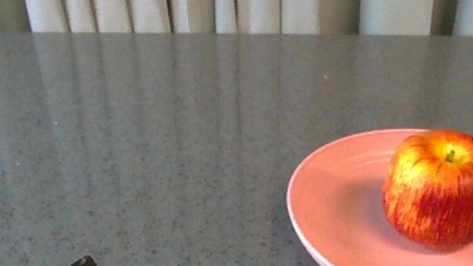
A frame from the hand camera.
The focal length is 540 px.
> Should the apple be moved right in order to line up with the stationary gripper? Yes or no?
no
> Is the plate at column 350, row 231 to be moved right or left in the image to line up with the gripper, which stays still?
left
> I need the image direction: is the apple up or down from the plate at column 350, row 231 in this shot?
up
